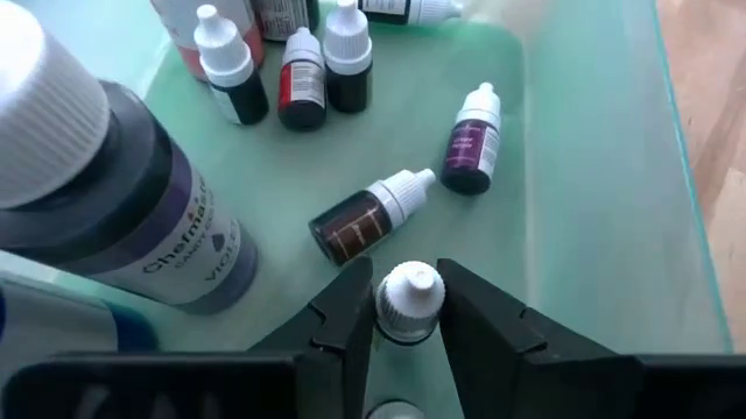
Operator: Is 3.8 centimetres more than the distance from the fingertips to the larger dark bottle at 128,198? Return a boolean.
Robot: false
